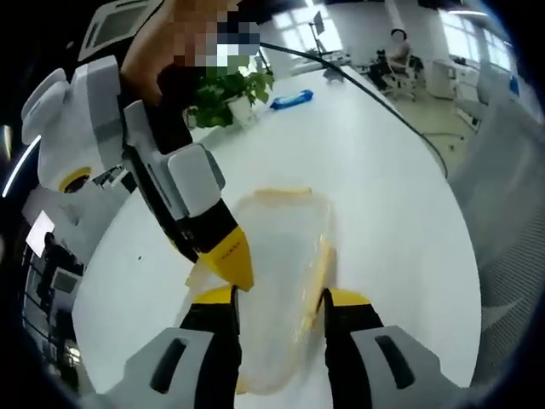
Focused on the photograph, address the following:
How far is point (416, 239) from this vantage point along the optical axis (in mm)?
157

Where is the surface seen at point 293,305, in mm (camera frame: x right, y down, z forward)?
(16, 103, 164)

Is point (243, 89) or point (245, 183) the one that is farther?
point (243, 89)

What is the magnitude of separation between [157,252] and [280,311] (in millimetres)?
285

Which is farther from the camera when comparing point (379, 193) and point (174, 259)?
point (174, 259)

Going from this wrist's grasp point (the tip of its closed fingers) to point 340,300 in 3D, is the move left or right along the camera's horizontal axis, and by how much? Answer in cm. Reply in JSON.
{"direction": "right", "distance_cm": 3.7}

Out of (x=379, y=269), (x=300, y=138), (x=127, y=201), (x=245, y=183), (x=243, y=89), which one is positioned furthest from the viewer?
(x=127, y=201)

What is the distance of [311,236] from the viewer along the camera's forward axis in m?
0.216

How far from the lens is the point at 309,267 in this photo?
0.621ft

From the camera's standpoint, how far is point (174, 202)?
75 mm

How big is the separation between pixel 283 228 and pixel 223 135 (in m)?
0.574

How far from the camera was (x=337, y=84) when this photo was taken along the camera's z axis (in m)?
0.708

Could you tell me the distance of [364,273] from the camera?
6.28 inches

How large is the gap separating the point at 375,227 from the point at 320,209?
0.260ft

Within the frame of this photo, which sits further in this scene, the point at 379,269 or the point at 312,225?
the point at 312,225

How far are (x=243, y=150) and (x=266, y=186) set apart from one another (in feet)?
0.676

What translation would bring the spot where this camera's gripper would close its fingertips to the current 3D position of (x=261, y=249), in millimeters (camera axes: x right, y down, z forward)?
(-18, 7, 104)

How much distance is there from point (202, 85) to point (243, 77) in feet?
0.484

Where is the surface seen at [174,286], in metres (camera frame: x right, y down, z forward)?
(-0.161, 0.129, 0.228)

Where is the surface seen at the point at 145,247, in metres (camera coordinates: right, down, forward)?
(-0.314, 0.102, 0.334)

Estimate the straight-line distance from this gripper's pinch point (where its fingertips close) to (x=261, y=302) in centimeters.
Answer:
7.9

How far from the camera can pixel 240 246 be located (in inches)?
3.85

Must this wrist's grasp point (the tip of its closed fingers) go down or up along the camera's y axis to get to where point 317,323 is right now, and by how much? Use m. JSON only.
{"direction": "down", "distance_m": 0.063}

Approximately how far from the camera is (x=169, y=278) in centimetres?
24.3

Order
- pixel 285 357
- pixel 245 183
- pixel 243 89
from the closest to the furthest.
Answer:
pixel 285 357 → pixel 245 183 → pixel 243 89

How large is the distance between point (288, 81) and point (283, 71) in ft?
7.798

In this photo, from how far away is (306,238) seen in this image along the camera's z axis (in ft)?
0.712
